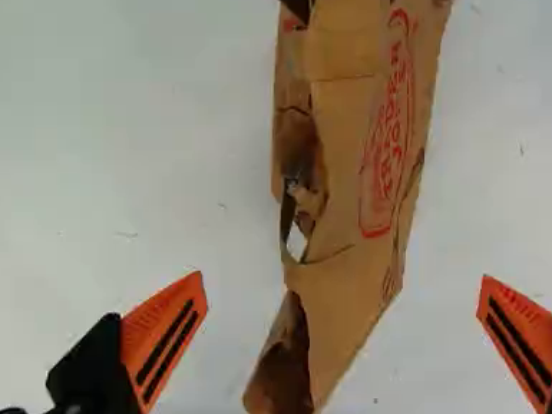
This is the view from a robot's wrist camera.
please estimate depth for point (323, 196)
17.0 cm
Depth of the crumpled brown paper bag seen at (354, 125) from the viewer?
16.6 cm
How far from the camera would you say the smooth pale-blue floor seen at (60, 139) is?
50.6 cm
